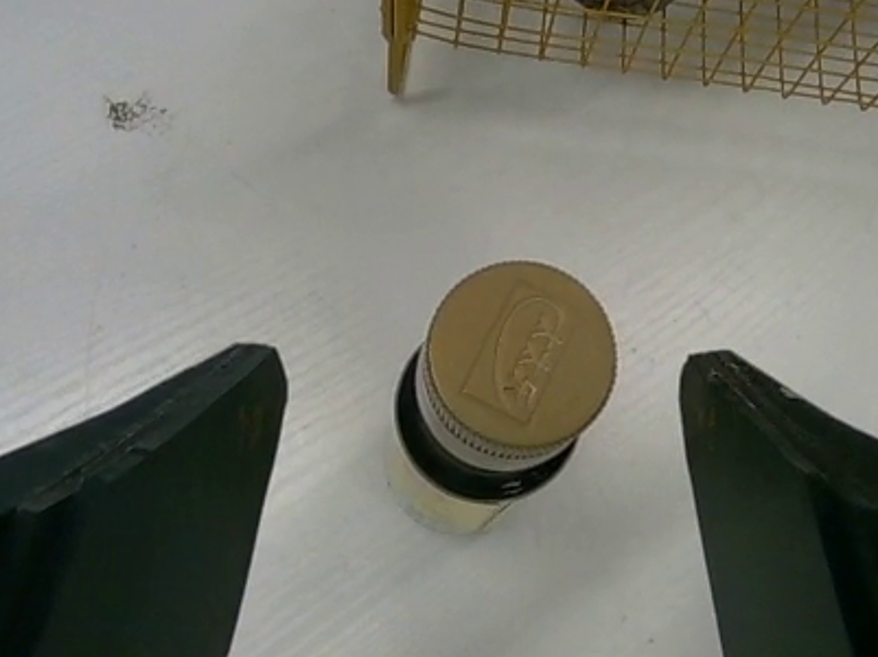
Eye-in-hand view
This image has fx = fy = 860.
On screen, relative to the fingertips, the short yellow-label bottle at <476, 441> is lower.
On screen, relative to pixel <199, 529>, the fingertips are higher.
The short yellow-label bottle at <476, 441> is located 1.1 inches from the end effector's fingertips.
